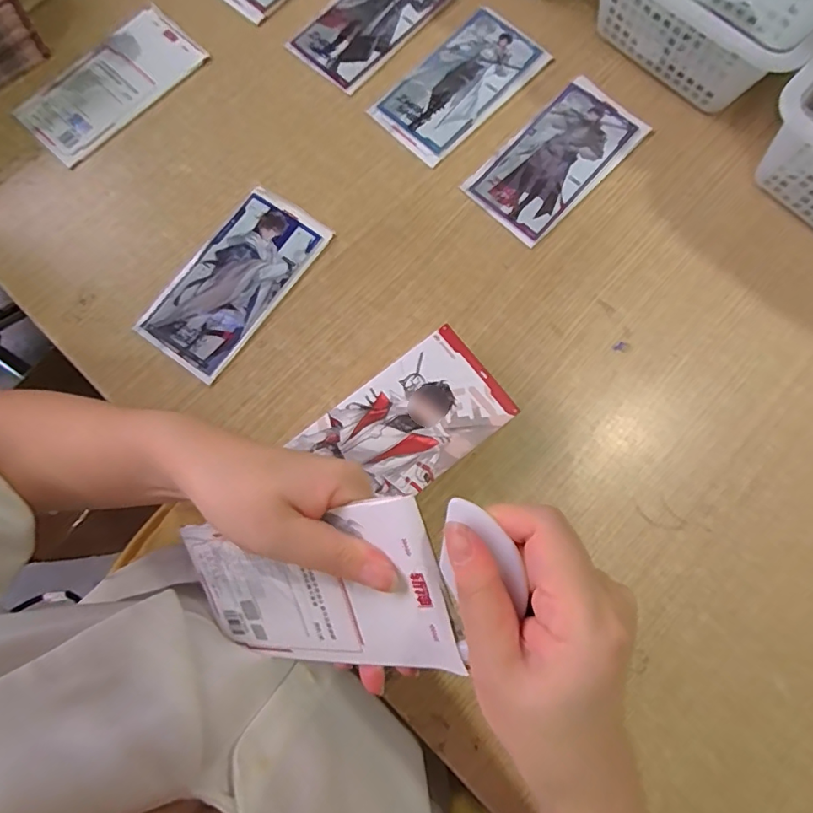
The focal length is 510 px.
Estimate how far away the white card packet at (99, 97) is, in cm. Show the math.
Endpoints: (40, 142), (181, 29)
Actual size ≈ 16.2 cm
Apparent size = √((181 − 40)² + (142 − 29)²) = 181 px
Distance = focal length × actual size / apparent size = 510 × 16.2 / 181 = 45.6 cm
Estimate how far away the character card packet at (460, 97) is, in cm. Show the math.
Endpoints: (400, 143), (522, 32)
Actual size ≈ 15.0 cm
Apparent size = √((522 − 400)² + (143 − 32)²) = 165 px
Distance = focal length × actual size / apparent size = 510 × 15.0 / 165 = 46.4 cm
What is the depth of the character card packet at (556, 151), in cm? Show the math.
Endpoints: (492, 217), (612, 99)
Actual size ≈ 14.8 cm
Apparent size = √((612 − 492)² + (217 − 99)²) = 168 px
Distance = focal length × actual size / apparent size = 510 × 14.8 / 168 = 44.9 cm
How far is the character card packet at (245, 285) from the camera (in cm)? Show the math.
Endpoints: (296, 206), (170, 358)
Actual size ≈ 16.3 cm
Apparent size = √((296 − 170)² + (358 − 206)²) = 197 px
Distance = focal length × actual size / apparent size = 510 × 16.3 / 197 = 42.2 cm
